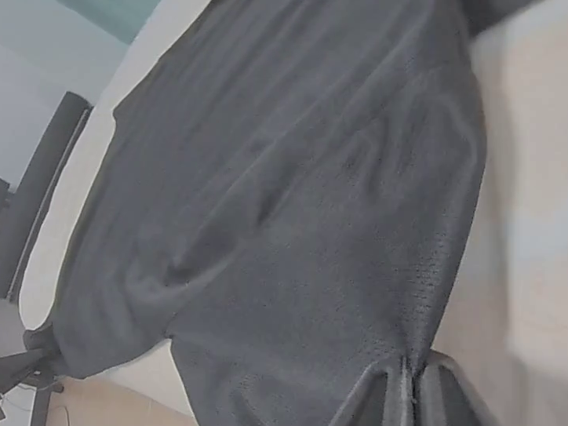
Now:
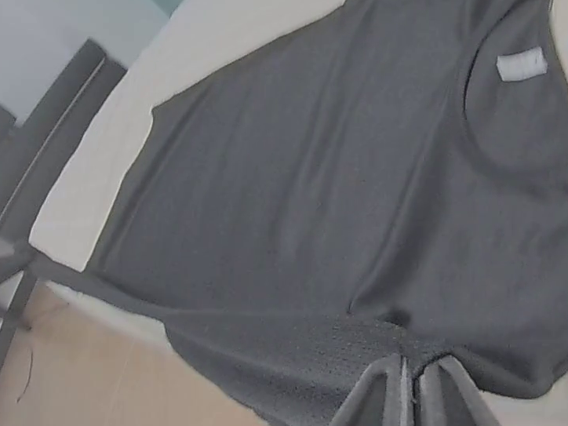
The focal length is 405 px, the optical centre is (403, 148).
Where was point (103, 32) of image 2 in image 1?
[80, 82]
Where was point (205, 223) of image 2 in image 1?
[125, 256]
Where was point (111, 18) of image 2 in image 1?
[85, 66]
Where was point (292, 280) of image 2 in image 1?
[187, 316]
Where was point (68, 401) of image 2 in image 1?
out of view
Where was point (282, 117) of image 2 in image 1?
[192, 116]
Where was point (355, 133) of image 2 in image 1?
[252, 112]
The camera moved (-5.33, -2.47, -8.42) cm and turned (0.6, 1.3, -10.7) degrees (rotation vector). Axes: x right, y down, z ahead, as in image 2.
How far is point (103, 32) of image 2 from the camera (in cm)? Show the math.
Match in image 1: (80, 82)
Lens distortion: too large to triangulate
Depth ~ 206.5 cm
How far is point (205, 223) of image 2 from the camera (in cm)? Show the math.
Match in image 1: (125, 256)
Lens distortion: too large to triangulate
Depth ~ 35.9 cm
